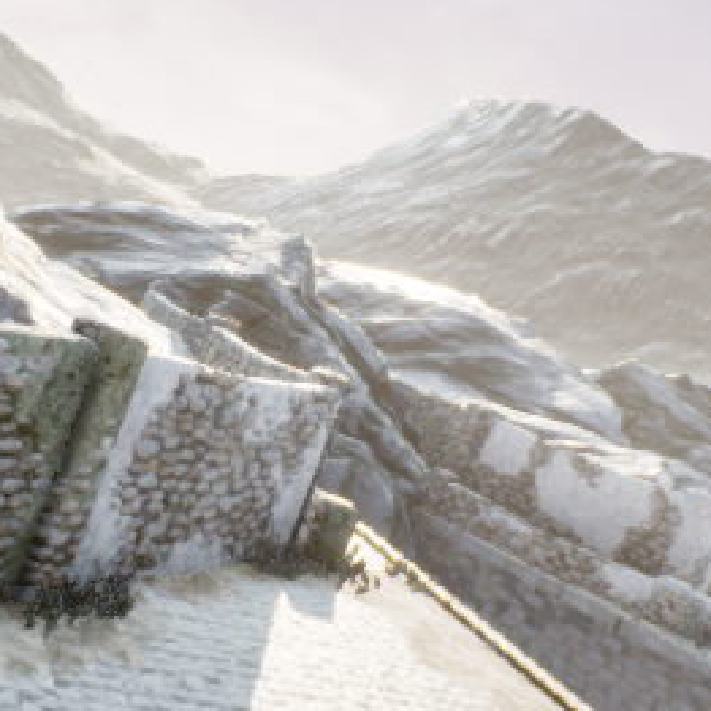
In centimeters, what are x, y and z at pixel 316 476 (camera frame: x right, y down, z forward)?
(-76, 206, 1488)

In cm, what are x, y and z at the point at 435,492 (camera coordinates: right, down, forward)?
(202, 378, 2457)

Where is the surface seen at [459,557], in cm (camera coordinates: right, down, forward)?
(257, 534, 2367)

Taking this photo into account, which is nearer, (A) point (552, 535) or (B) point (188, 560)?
(B) point (188, 560)

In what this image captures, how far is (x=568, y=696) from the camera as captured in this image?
13.4 m

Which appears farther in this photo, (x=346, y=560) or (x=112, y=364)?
(x=346, y=560)

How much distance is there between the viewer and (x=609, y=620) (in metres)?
21.3

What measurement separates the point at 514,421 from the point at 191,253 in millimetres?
12654

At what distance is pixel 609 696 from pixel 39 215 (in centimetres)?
2459

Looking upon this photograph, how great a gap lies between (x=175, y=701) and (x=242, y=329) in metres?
16.6

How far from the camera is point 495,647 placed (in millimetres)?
14610

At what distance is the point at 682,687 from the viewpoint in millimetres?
20341

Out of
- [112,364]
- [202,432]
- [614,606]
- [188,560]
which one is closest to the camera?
[112,364]

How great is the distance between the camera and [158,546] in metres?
11.5

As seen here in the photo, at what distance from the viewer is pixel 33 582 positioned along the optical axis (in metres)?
9.29

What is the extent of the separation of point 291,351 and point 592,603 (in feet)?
32.2

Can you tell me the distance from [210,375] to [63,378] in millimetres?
2671

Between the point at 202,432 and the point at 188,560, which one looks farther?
the point at 188,560

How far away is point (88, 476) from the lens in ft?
31.1

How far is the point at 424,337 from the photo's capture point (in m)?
35.2

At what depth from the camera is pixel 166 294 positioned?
1004 inches

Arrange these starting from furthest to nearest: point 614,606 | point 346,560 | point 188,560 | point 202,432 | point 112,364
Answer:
point 614,606 > point 346,560 > point 188,560 > point 202,432 > point 112,364

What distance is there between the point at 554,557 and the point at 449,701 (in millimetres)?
11515
